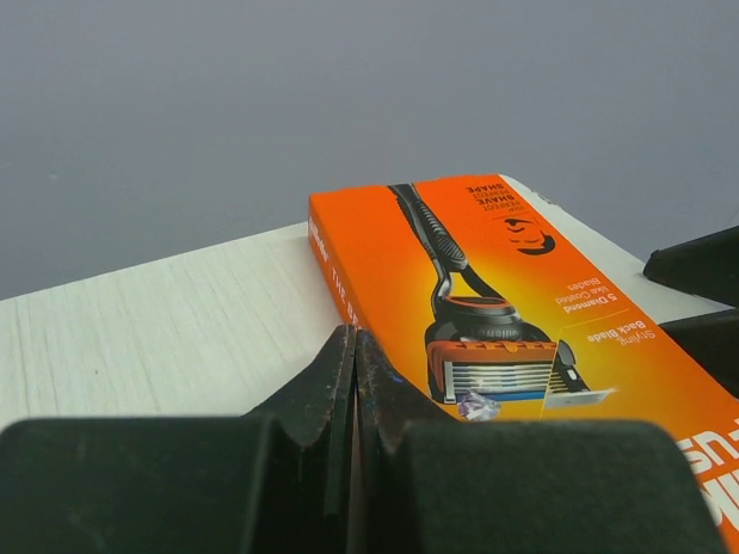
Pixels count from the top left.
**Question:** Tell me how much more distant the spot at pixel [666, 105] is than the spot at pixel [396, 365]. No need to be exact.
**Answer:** 11 in

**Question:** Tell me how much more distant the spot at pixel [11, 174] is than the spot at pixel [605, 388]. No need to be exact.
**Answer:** 4 in

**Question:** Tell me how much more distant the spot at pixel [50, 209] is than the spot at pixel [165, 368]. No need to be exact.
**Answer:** 4 in

